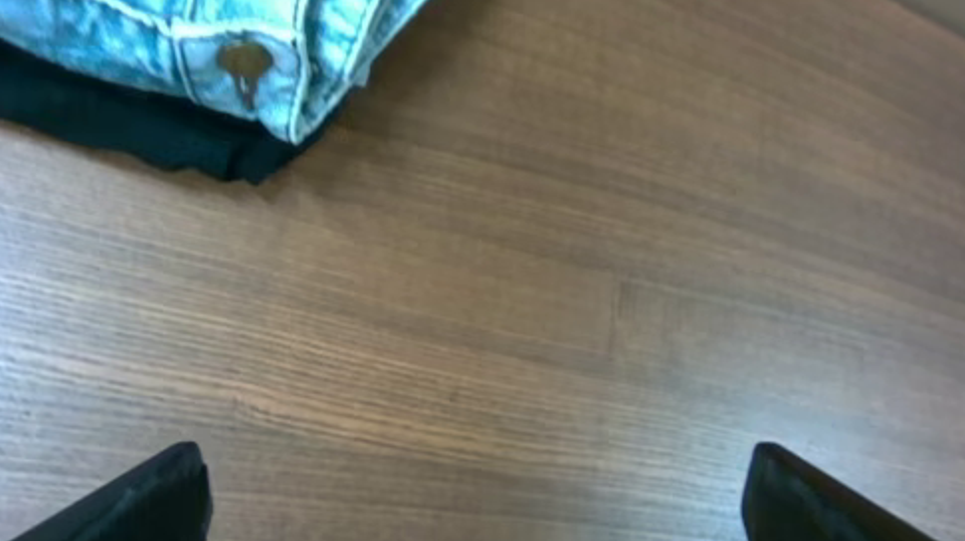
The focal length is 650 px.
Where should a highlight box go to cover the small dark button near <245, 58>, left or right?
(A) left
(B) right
A
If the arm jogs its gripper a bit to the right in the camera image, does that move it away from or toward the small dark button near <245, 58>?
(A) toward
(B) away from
B
